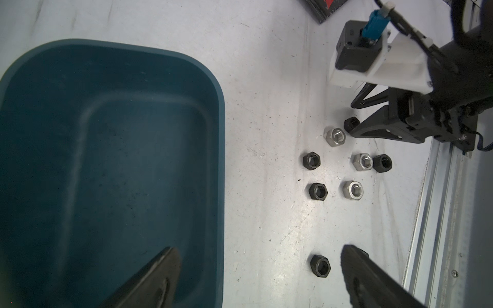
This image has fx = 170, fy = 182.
* **remaining fingertip advance to the storage box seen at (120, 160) (centimetres):** 10.2
* **distance, fingertips to the lone black nut (centimetres):** 16.1
* **the storage box left-right offset relative to the gripper (centimetres):** 14.6 left
